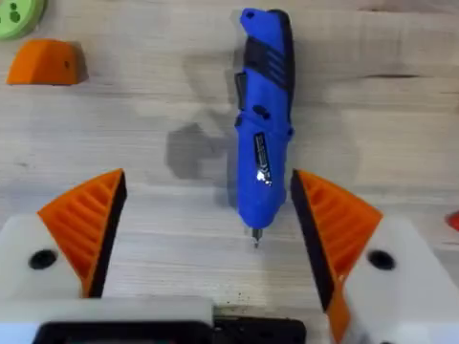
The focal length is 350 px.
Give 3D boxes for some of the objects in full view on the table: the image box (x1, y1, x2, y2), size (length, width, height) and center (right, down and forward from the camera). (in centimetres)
- orange plastic part: [7, 39, 78, 85]; [3.7, 3.0, 8.7]; [-15.4, -9.6, 29.6] cm

